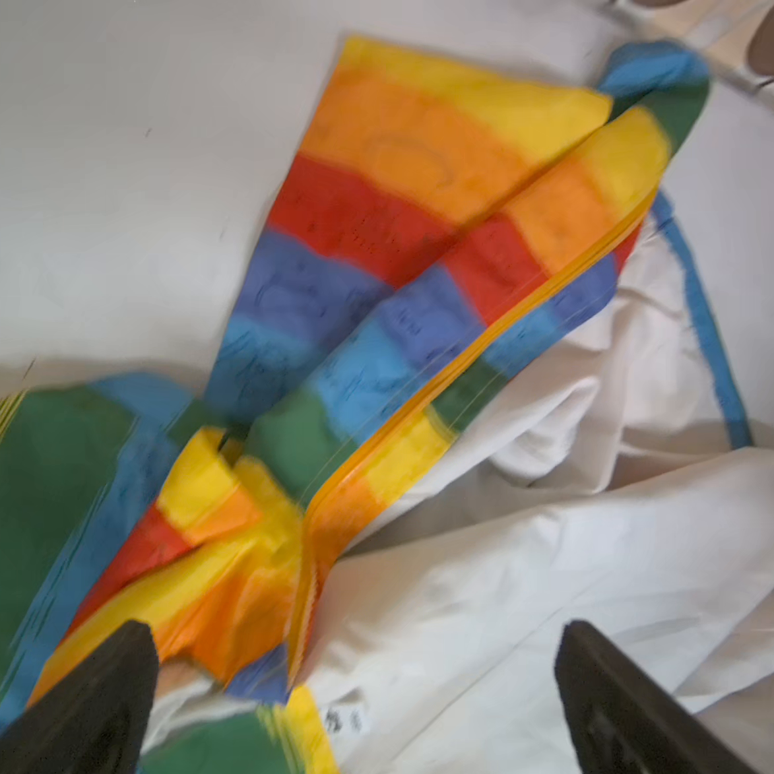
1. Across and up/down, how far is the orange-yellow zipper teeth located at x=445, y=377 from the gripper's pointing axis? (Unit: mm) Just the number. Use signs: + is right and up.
(54, -22)
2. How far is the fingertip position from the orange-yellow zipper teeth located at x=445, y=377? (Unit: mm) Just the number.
188
